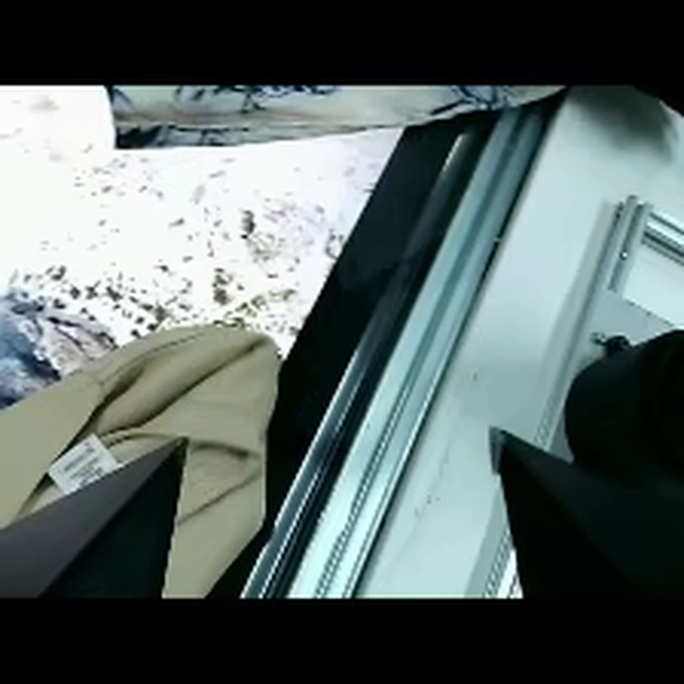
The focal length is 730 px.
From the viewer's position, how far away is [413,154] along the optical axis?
0.529 metres

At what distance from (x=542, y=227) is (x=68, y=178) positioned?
12.74 inches

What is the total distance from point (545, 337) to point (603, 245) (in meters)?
0.090

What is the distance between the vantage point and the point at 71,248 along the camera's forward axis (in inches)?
17.42

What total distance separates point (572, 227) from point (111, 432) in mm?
351

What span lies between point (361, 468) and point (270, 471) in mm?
56

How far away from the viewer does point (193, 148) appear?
0.481 metres

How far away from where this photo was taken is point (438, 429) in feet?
1.539

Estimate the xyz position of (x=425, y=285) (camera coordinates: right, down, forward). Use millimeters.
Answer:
(71, -46, 495)

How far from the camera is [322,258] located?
1.588 feet

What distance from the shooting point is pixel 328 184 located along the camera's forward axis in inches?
19.66

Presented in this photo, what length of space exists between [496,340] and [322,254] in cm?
13.1

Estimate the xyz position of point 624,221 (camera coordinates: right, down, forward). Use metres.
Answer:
(0.223, -0.097, 0.539)

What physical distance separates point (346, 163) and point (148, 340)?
0.188 m

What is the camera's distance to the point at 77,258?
0.442 meters

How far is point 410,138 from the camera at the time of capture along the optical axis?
0.532 metres

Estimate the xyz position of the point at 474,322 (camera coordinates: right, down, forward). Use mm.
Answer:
(104, -21, 495)

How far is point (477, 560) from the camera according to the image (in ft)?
1.482
